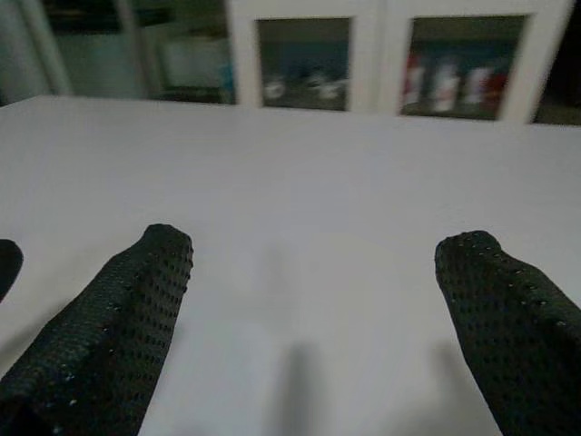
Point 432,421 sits 14 centimeters from the camera.
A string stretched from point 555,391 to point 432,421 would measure 10 centimeters.
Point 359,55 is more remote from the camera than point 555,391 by 78 centimeters.
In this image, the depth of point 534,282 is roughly 7 centimeters.
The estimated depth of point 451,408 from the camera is 15 centimeters.
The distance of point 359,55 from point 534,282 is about 86 centimeters.
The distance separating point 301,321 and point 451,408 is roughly 8 centimeters.
